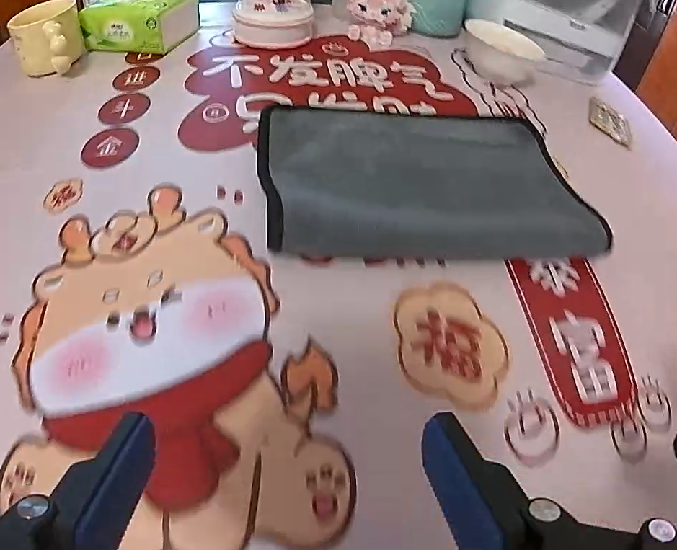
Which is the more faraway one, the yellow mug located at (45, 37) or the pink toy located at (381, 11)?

the pink toy

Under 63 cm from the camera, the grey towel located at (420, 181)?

yes

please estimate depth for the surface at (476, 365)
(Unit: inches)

approx. 11.0 in

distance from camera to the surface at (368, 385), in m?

approx. 0.261 m

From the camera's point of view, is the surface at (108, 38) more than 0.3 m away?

yes

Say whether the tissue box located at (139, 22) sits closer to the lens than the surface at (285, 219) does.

no

